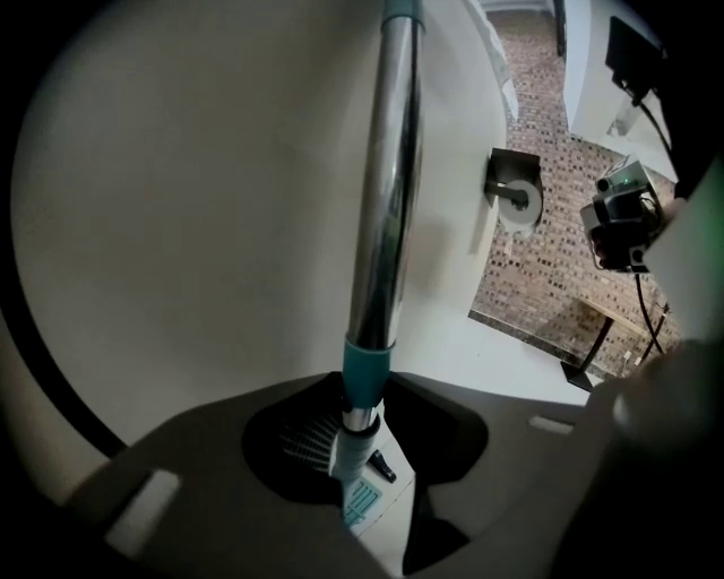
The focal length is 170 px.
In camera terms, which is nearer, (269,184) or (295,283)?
(269,184)

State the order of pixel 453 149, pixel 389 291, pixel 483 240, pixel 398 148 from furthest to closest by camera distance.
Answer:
pixel 483 240 → pixel 453 149 → pixel 389 291 → pixel 398 148

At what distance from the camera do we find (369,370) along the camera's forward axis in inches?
3.16

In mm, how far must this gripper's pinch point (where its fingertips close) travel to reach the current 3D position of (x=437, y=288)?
170

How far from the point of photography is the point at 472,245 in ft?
1.039

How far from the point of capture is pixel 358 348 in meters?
0.078

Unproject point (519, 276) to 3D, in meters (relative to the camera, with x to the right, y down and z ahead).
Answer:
(1.710, -0.124, 1.480)

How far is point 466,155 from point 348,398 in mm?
291

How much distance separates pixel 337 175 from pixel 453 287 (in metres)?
0.306

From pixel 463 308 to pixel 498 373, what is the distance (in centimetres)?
112.5

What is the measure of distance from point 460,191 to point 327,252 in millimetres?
211

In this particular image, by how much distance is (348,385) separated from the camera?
8.7 centimetres

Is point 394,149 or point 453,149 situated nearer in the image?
point 394,149

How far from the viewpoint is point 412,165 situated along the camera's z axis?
0.052 m

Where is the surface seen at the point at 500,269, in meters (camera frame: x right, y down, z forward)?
(1.541, -0.204, 1.612)

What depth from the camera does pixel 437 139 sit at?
116 millimetres

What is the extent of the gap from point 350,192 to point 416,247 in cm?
9.0

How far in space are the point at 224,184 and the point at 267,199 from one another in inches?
0.66

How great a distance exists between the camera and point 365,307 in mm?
72

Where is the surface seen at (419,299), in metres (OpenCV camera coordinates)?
(0.067, 0.014, 0.198)

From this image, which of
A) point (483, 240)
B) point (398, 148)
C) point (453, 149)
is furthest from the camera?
point (483, 240)

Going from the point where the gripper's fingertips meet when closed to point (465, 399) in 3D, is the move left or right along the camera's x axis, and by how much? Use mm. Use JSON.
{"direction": "right", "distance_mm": 35}

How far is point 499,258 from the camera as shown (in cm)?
160.2

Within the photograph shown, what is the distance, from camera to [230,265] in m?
0.056

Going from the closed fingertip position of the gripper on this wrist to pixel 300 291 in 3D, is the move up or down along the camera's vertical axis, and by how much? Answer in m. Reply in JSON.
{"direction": "up", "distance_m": 0.052}

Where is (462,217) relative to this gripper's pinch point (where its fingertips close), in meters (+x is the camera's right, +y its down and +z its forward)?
(0.136, -0.157, 0.110)
